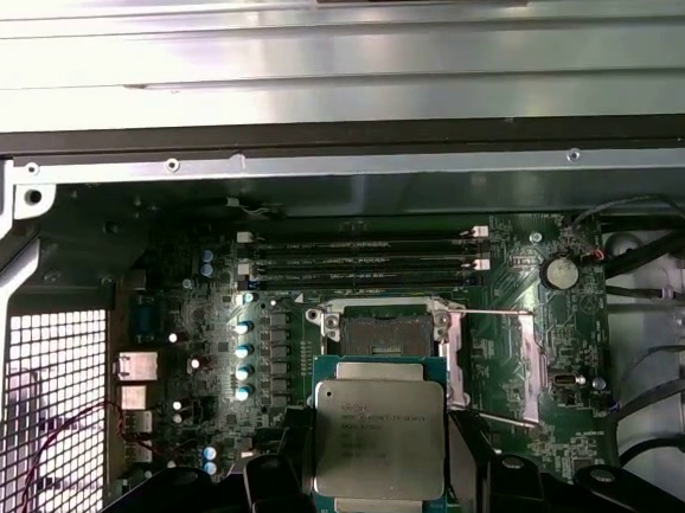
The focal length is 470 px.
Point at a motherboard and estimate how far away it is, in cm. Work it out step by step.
Pixel: (497, 294)
Edge pixels: (128, 346), (608, 346)
Apparent size = 608 - 128 = 480 px
True size ~ 30.4 cm
Depth = focal length * true size / apparent size = 470 * 30.4 / 480 = 29.8 cm
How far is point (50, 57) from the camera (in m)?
0.346
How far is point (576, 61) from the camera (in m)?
0.337
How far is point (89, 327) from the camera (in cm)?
25.4
